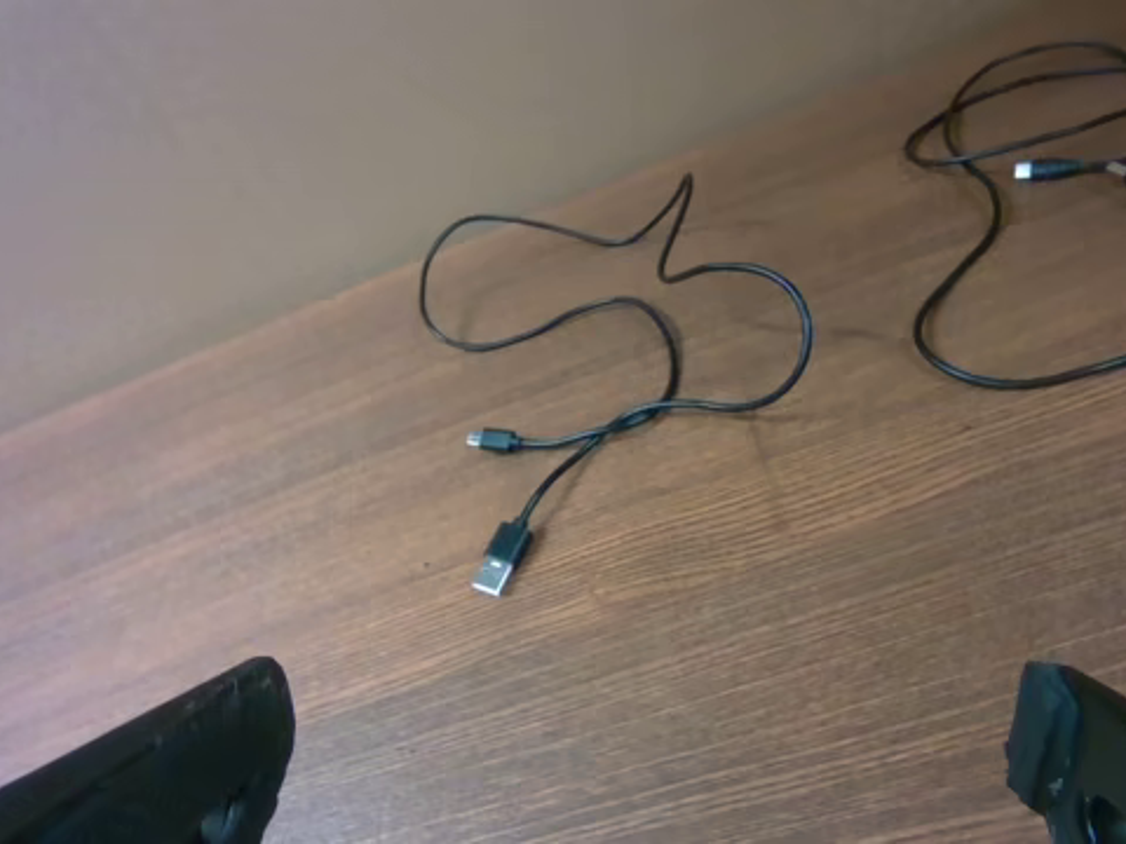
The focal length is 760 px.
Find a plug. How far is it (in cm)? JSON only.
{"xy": [512, 538], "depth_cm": 30.2}
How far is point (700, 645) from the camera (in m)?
0.25
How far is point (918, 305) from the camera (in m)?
0.34
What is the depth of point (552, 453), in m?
0.34
